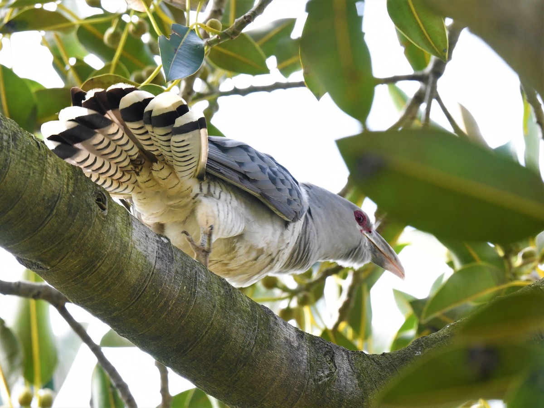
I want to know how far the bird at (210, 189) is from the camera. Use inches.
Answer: About 39.1 inches
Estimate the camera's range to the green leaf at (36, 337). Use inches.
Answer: About 42.6 inches
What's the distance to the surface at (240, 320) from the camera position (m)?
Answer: About 0.756 metres
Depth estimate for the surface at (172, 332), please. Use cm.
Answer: About 73.5 centimetres
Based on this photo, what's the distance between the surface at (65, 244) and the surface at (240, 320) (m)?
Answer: About 0.179 metres
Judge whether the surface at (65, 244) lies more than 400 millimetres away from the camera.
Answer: Yes
